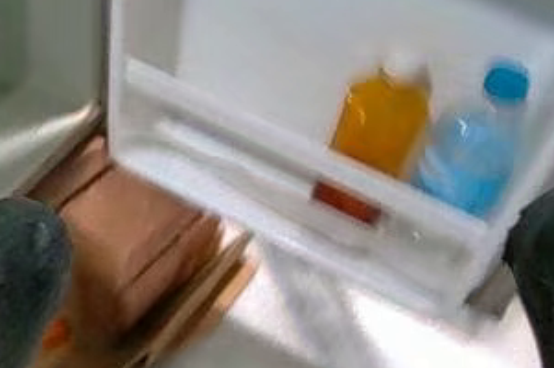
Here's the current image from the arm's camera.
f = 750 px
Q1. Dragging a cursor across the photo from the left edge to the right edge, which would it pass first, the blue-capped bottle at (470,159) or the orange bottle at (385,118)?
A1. the orange bottle

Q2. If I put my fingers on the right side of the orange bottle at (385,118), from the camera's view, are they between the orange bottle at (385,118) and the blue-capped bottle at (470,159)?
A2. yes

